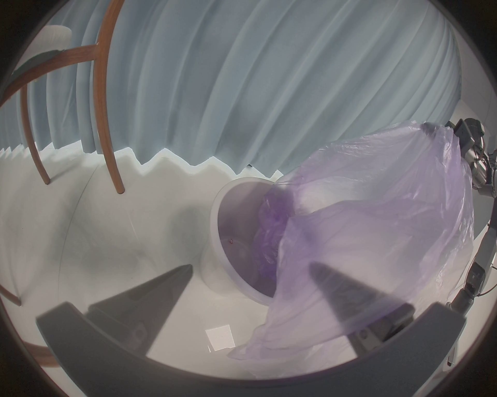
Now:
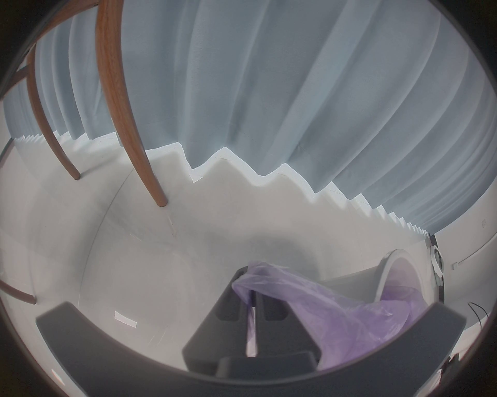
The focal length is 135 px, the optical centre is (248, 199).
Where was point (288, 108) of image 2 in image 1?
[202, 116]
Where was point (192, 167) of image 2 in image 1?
[141, 163]
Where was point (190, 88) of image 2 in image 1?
[139, 109]
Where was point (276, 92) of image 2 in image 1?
[194, 107]
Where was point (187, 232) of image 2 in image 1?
[141, 208]
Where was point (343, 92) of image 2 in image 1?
[242, 100]
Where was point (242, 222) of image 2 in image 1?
[180, 198]
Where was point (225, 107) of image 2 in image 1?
[163, 118]
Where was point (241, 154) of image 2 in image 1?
[177, 152]
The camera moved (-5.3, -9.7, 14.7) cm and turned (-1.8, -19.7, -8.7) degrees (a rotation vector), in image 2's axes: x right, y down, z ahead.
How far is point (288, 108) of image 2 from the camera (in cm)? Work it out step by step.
Same point in image 1: (202, 116)
Lens distortion: too large to triangulate
Depth by eye ≈ 23.2 cm
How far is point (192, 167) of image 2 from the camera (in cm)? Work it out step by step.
Same point in image 1: (141, 163)
Lens distortion: too large to triangulate
Depth by eye ≈ 33.1 cm
